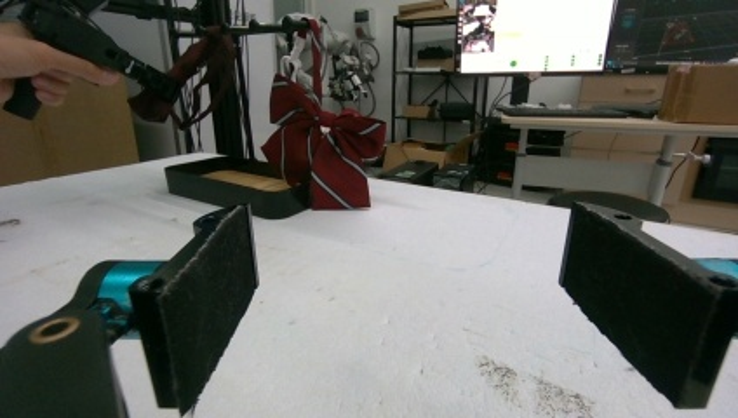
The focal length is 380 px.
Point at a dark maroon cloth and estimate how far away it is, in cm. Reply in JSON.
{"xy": [315, 157], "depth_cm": 39.7}
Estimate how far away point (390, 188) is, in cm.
48.3
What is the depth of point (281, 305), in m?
0.237
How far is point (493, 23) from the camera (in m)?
1.581
